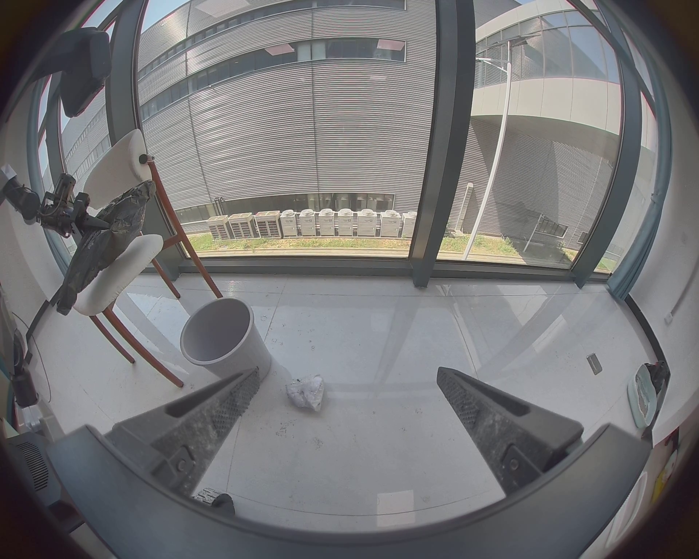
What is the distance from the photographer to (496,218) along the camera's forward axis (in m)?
0.799

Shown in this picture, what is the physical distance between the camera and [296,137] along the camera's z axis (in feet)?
2.082

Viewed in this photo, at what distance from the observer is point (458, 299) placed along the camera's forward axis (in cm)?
84.1

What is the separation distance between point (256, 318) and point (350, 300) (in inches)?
16.54

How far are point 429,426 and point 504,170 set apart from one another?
1081 mm

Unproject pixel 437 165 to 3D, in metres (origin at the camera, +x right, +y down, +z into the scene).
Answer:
(0.330, -0.432, 0.600)

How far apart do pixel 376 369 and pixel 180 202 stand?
4.199ft

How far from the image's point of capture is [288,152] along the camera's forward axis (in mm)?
675

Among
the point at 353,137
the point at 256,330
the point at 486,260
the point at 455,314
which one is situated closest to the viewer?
the point at 256,330

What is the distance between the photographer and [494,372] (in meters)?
0.556

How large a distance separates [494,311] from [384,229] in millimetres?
678

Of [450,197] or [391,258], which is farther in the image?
[391,258]

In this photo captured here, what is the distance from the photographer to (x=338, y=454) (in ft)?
1.325

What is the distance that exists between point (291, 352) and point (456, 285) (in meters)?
0.853

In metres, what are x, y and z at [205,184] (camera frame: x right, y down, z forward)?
(-0.713, -0.479, 0.740)

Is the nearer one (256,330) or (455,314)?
(256,330)

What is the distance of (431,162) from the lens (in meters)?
0.647

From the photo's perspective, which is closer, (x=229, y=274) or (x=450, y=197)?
(x=450, y=197)

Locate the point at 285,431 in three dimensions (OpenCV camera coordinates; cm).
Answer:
(-18.4, 43.8, 44.8)

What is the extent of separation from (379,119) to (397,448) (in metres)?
1.100

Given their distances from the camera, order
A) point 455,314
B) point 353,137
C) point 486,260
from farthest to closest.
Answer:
point 486,260
point 455,314
point 353,137

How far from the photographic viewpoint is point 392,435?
0.442 meters

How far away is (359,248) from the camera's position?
3.176 ft
